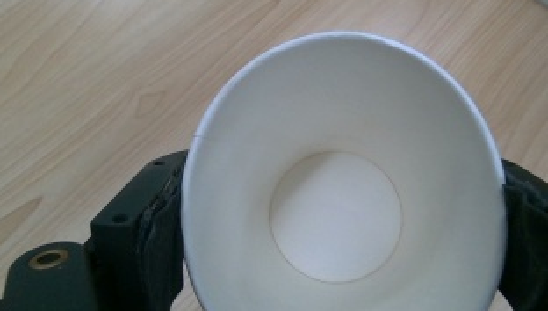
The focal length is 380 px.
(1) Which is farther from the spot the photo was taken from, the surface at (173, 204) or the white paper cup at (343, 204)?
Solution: white paper cup at (343, 204)
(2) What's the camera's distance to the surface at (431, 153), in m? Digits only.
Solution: 0.097
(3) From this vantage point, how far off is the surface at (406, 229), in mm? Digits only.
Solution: 114
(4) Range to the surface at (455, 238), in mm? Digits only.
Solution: 91
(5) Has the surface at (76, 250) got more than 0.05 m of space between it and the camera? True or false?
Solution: true
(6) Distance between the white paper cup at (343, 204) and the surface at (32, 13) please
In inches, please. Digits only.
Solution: 8.8
